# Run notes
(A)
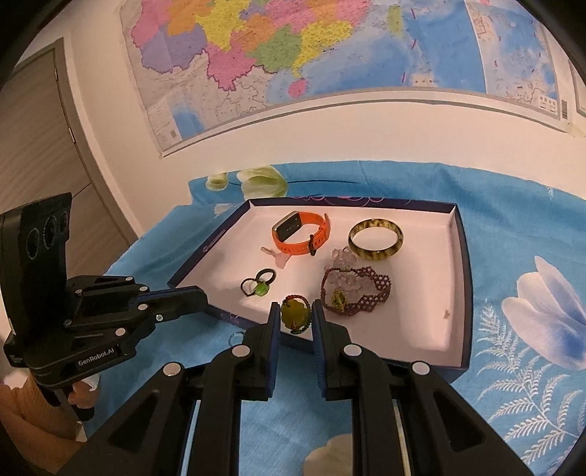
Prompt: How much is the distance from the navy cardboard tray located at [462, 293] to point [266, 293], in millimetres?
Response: My estimate is 186 millimetres.

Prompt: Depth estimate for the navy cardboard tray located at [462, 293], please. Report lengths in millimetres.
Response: Somewhere near 144 millimetres.

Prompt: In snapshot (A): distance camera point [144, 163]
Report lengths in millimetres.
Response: About 652 millimetres.

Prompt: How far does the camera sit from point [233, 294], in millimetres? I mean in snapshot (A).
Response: Its depth is about 238 millimetres.

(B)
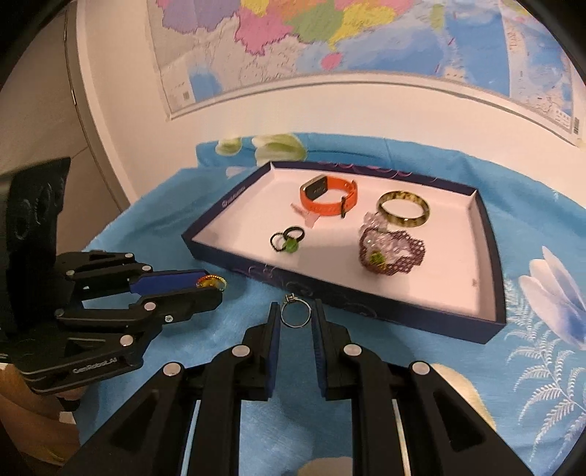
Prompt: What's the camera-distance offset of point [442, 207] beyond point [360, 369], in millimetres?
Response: Estimated 157 millimetres.

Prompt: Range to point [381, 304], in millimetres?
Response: Close to 136 millimetres.

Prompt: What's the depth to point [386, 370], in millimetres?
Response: Approximately 67 millimetres.

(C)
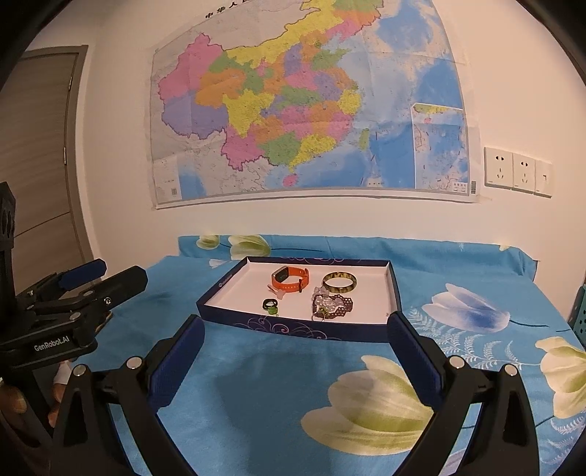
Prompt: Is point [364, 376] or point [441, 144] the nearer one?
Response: Point [364, 376], I think.

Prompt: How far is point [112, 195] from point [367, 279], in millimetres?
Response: ~1078 millimetres

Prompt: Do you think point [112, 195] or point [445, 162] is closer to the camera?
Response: Point [445, 162] is the nearer one.

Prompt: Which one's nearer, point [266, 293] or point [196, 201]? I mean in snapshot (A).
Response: Point [266, 293] is closer to the camera.

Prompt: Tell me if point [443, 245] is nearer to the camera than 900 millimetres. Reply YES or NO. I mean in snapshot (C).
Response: YES

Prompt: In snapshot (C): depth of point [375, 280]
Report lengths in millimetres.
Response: I'd say 396 millimetres.

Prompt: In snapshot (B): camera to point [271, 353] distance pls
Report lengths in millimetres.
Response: Looks like 81 millimetres.

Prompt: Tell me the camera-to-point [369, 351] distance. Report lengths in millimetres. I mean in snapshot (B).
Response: Estimated at 77 millimetres.

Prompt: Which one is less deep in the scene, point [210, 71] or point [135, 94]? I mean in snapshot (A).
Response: Point [210, 71] is nearer.

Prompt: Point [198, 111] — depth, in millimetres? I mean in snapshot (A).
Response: About 394 millimetres.

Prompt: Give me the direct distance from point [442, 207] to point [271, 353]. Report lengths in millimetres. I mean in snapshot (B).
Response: ~255 millimetres

